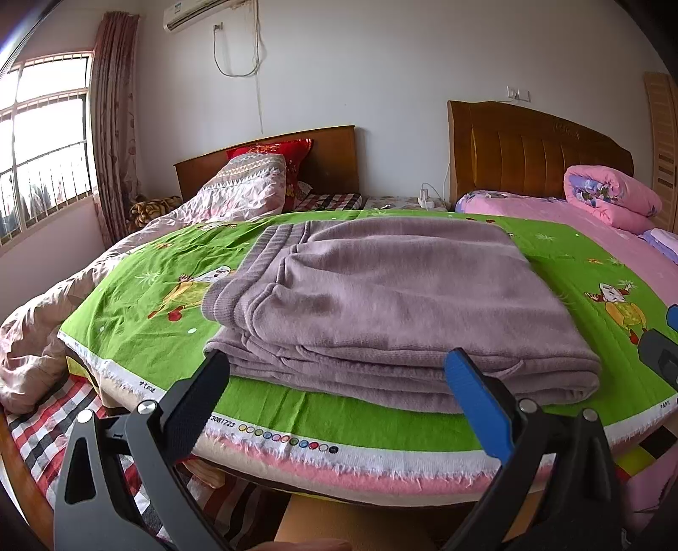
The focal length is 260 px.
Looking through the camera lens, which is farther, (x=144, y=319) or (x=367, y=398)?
(x=144, y=319)

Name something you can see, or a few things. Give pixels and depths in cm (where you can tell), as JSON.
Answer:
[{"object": "rolled pink quilt", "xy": [610, 195]}, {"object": "crumpled quilt", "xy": [237, 191], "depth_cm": 128.8}, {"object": "green cartoon-print cloth", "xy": [140, 314], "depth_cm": 29.7}]

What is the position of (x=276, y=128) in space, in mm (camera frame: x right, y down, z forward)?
(-413, -1040, 1554)

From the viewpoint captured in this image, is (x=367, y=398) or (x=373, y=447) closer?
(x=373, y=447)

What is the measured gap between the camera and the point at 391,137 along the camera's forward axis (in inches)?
57.97

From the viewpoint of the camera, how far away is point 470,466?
4.48 inches

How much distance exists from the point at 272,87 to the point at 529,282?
6.228 feet

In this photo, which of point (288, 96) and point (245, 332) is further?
point (288, 96)

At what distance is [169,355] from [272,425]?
0.143 m

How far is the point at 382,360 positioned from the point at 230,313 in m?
0.109

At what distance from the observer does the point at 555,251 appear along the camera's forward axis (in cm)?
36.0

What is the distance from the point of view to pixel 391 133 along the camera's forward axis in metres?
1.463

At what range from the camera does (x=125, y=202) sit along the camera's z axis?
155.3 centimetres

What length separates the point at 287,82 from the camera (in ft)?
4.518

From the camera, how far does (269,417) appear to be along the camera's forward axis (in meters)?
0.164

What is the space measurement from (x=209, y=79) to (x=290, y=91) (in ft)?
2.332

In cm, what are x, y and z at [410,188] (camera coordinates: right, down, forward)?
(48.7, -60.4, 161.4)

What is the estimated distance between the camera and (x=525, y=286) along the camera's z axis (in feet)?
0.633
